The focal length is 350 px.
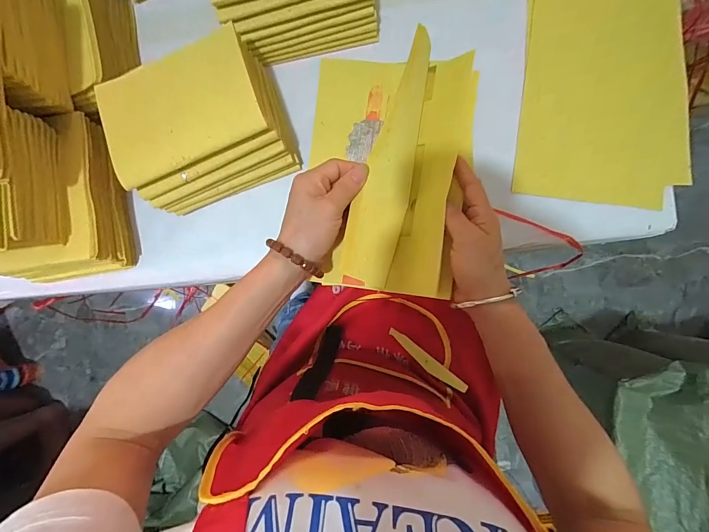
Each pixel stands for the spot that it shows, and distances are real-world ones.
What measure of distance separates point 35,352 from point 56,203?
59.25 inches

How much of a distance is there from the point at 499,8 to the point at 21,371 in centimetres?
187.2

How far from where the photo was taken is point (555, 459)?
0.28 meters

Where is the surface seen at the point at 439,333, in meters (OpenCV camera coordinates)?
(0.114, 0.089, 0.462)

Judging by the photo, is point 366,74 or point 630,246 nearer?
point 366,74

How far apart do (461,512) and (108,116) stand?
438 millimetres

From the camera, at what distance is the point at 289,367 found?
489 millimetres

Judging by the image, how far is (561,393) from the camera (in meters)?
0.28

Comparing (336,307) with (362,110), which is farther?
(336,307)

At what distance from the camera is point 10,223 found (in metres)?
0.30

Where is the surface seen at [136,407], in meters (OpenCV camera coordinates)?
(-0.167, 0.108, 0.266)

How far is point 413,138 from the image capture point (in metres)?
0.34

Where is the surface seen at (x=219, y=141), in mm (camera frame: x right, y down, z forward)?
(-130, -120, 334)

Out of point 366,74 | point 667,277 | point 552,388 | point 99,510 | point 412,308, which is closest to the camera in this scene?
point 99,510

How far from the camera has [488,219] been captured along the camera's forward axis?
295mm

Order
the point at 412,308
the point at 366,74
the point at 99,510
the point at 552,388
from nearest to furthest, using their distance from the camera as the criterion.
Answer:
the point at 99,510
the point at 552,388
the point at 366,74
the point at 412,308

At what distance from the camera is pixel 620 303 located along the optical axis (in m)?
1.24

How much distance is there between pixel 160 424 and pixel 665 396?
90.2 centimetres

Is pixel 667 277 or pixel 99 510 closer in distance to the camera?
pixel 99 510

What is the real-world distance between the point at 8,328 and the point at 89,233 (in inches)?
61.79

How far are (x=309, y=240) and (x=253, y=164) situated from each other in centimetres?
13.8

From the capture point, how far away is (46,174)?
34.2cm

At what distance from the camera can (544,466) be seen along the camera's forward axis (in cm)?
28.9
